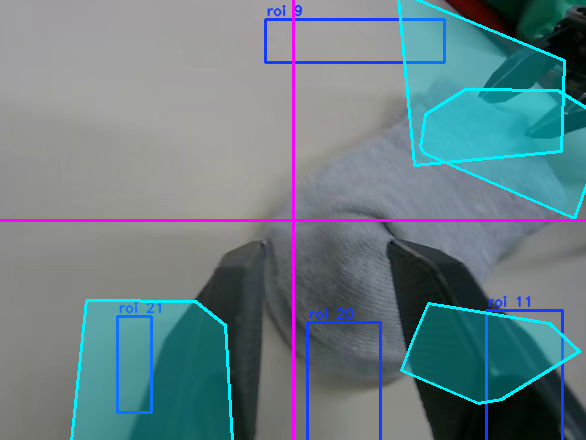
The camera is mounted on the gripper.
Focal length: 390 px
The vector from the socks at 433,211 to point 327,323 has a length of 0.07 m.
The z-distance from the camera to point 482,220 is 0.17 m.
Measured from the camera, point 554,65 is 0.26 m away.
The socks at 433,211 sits 0.15 m from the camera.
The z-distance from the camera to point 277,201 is 0.15 m.
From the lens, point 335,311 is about 0.11 m away.
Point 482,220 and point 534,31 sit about 0.29 m from each other.
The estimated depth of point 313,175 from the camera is 0.15 m.
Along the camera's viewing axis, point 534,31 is 0.36 m out.
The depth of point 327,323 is 0.11 m.
